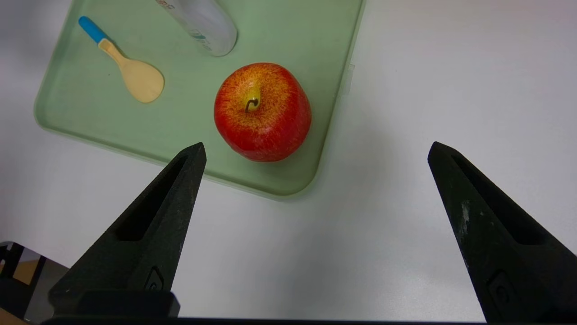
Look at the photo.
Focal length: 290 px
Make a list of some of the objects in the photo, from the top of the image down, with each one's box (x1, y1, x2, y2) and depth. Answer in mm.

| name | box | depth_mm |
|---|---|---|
| green tray | [35, 0, 364, 198] | 364 |
| white bottle | [156, 0, 237, 56] | 268 |
| spoon with blue handle | [78, 16, 164, 103] | 331 |
| red apple | [214, 63, 311, 162] | 216 |

